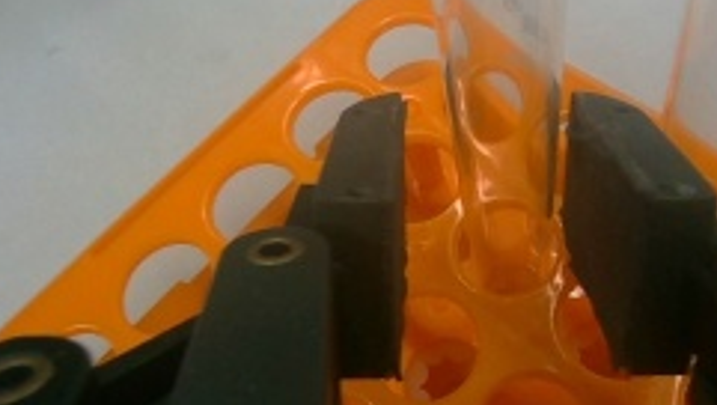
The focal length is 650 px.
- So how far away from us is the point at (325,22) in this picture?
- about 21.4 centimeters
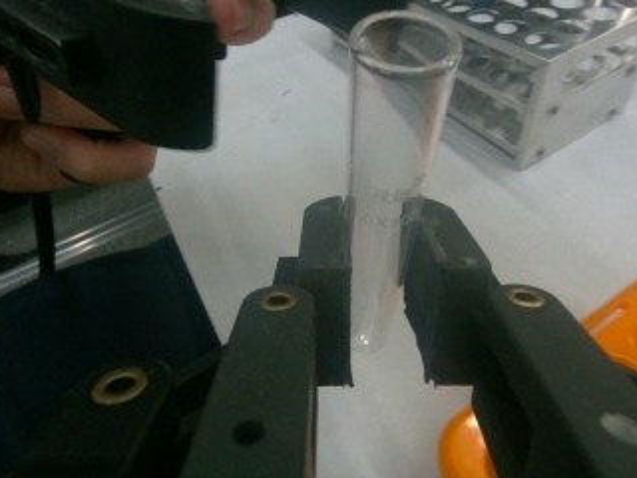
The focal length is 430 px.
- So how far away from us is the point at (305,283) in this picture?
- about 7.7 centimeters
